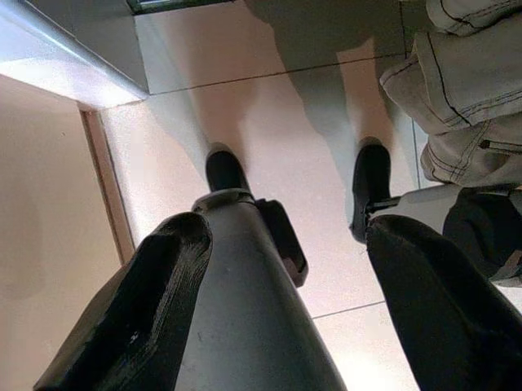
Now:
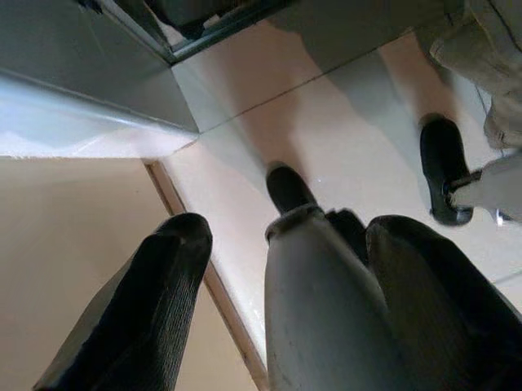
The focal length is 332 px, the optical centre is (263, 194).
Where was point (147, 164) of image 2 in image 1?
[82, 110]
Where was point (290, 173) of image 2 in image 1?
[231, 159]
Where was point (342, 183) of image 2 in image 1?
[278, 181]
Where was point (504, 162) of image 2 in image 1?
[420, 193]
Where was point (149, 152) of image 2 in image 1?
[88, 97]
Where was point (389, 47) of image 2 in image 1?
[350, 66]
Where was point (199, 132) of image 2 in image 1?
[149, 93]
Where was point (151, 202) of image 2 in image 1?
[77, 151]
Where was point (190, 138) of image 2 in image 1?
[138, 96]
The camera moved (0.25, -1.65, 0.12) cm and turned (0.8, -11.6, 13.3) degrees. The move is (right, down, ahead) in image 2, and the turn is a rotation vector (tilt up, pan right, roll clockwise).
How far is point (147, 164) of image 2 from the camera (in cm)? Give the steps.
In image 1: (82, 110)
Lens distortion: small
Without the rotation = (82, 110) rotated by (-0.8, 11.6, -13.3) degrees = (149, 155)
Shift in y = 155 − 164 = -9 px, too small to triangulate
Estimated depth ≈ 62.8 cm
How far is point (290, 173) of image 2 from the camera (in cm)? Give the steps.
In image 1: (231, 159)
Lens distortion: small
Without the rotation = (231, 159) rotated by (-0.8, 11.6, -13.3) degrees = (291, 164)
Shift in y = 164 − 173 = -9 px, too small to triangulate
Estimated depth ≈ 61.5 cm
